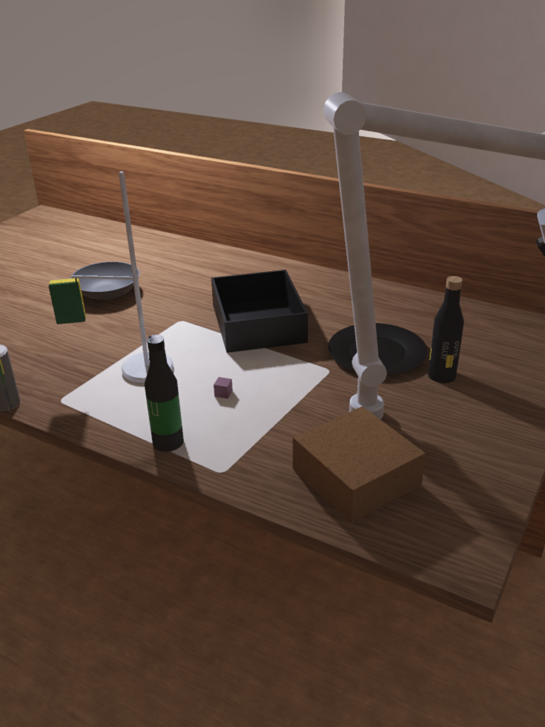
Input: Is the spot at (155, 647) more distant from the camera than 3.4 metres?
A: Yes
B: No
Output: B
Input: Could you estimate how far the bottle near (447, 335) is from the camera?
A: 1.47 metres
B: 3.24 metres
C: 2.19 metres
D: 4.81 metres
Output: A
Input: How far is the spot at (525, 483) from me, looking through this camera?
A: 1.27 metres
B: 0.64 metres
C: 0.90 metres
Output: A
